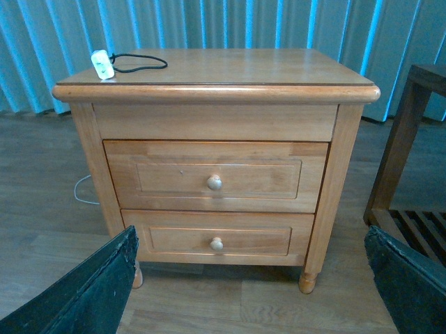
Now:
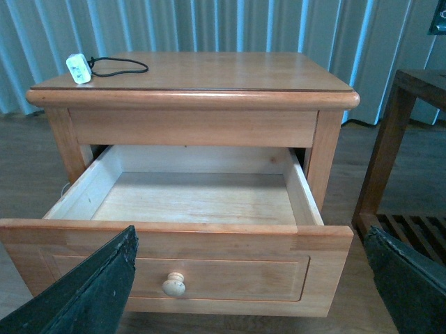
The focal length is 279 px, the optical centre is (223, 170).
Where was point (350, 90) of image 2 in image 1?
[370, 84]
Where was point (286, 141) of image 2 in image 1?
[305, 135]
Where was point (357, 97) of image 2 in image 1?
[377, 91]
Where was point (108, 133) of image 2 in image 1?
[130, 128]
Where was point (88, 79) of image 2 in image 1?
[112, 75]
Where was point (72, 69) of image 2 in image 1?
[96, 64]
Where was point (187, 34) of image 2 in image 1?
[195, 32]
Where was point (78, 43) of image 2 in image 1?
[88, 42]
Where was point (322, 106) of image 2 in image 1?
[343, 99]
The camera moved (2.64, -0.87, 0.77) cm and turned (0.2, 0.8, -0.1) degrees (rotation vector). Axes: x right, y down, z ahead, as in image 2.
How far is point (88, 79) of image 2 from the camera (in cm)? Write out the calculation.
Same point in image 1: (112, 75)
Lens distortion: small
Corrected for the turn = (112, 75) rotated by (-0.2, -0.8, 0.1) degrees = (108, 75)
Shift in x = 108 - 88 = 20 px
Pixels from centre = 108 - 223 = -115 px
Depth = (focal length * move right - pixels from centre * move ahead) / shift = (279 * 2.64 - (-115) * 0.77) / 20 = (736.56 - (-88.55)) / 20 = 825.11 / 20 = 41.3 cm
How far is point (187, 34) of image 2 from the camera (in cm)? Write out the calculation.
Same point in image 1: (195, 32)
Lens distortion: small
Corrected for the turn = (195, 32) rotated by (-0.2, -0.8, 0.1) degrees = (191, 33)
Shift in x = 191 - 187 = 4 px, too small to triangulate
Depth ~ 142.6 cm
